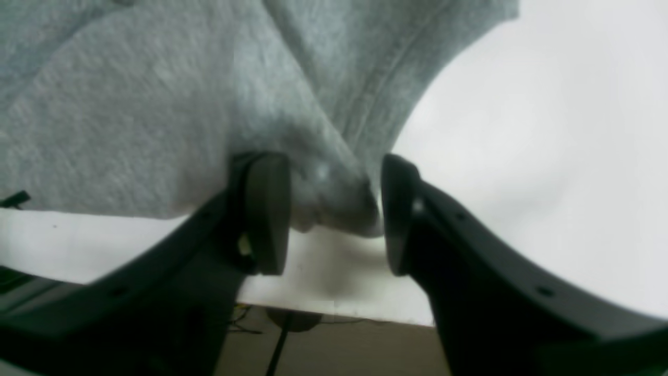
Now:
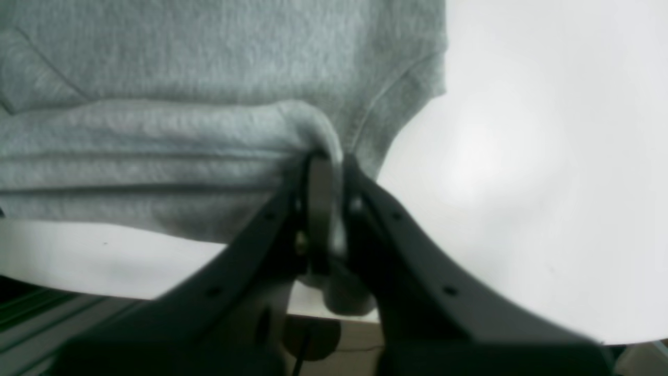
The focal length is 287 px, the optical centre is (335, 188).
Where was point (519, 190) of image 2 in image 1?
[514, 189]
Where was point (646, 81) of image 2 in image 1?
[662, 81]
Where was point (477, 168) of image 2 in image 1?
[473, 163]
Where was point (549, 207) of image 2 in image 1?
[543, 208]
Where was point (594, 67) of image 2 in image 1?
[609, 61]
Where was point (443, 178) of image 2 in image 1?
[436, 172]
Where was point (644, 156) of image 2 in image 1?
[647, 161]
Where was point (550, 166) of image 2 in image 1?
[549, 165]
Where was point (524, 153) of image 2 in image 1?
[524, 150]
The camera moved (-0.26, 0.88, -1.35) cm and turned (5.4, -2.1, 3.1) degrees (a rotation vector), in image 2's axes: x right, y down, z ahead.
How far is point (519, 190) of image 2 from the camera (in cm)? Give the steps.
Same point in image 1: (514, 189)
Lens distortion: small
With the camera's turn undone = (514, 189) rotated by (-5.4, 2.1, -3.1) degrees = (530, 206)
Disparity in y = 206 - 190 = 16 px
Pixels from centre = 206 - 188 = 18 px
Depth = (focal length × move down - pixels from centre × move ahead) / disparity = (287 × 0.88 - 18 × (-1.35)) / 16 = (252.56 - (-24.3)) / 16 = 276.86 / 16 = 17.3 cm
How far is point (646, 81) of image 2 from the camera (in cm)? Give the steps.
Same point in image 1: (662, 81)
Lens distortion: too large to triangulate
Estimated depth ≈ 15.8 cm
